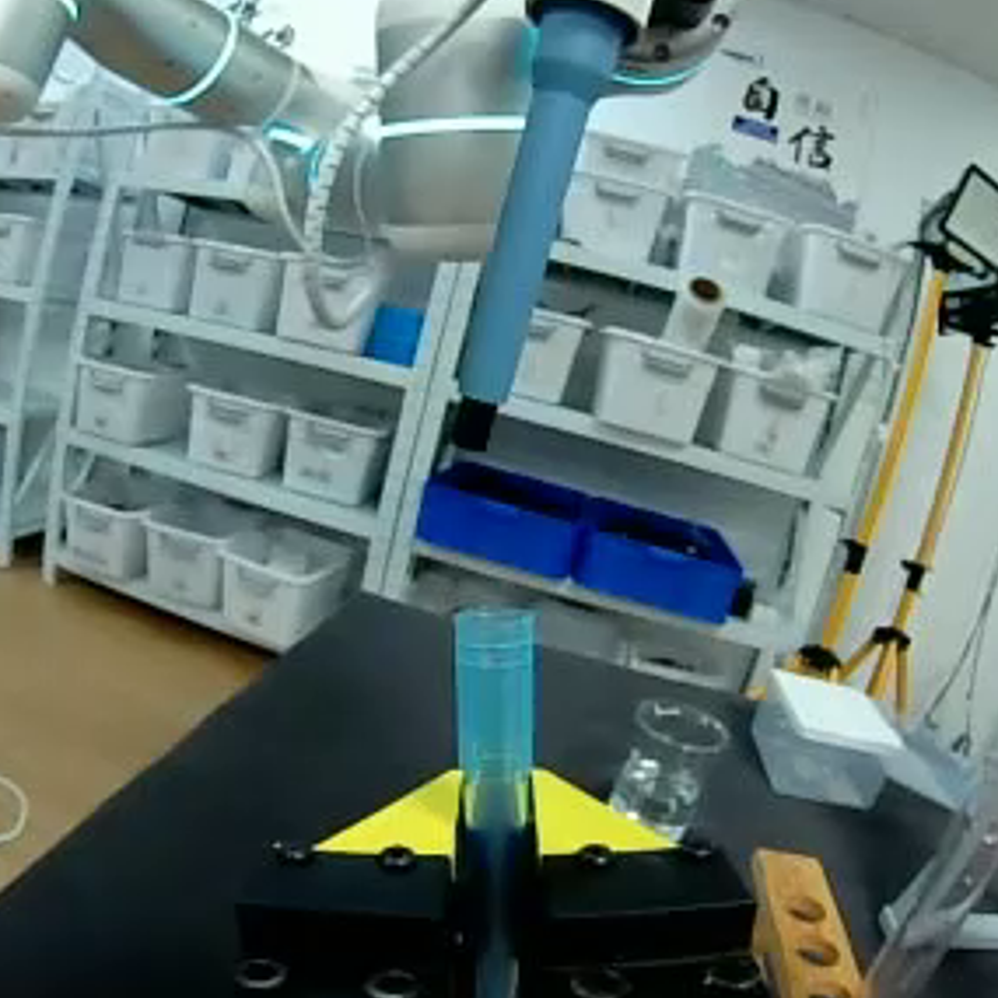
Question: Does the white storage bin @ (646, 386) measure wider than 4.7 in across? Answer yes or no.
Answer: Yes.

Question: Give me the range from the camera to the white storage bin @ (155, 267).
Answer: Around 79.2 in.

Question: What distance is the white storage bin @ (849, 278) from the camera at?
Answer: Around 67.2 in.

